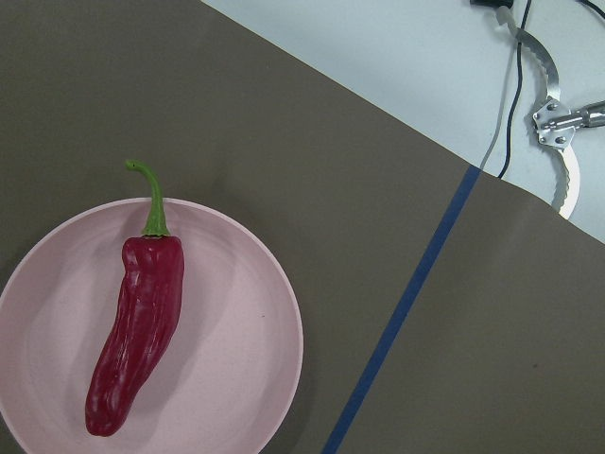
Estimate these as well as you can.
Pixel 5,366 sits twenty-eight centimetres from the camera.
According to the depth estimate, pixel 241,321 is thirty-two centimetres from the camera.
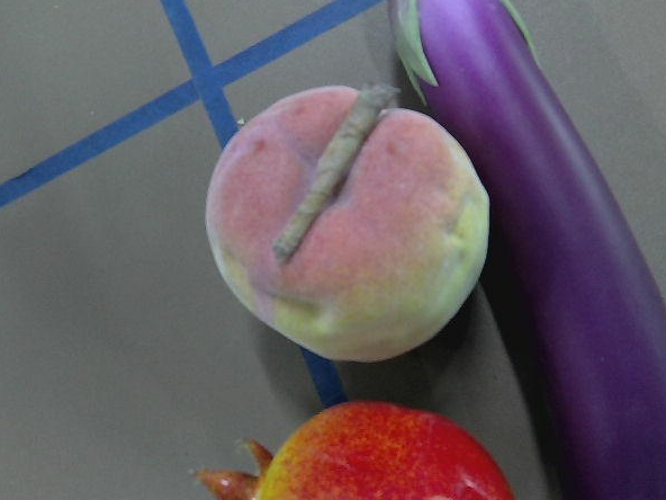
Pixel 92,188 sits twenty-two centimetres from the camera.
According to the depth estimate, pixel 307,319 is thirteen centimetres from the camera.
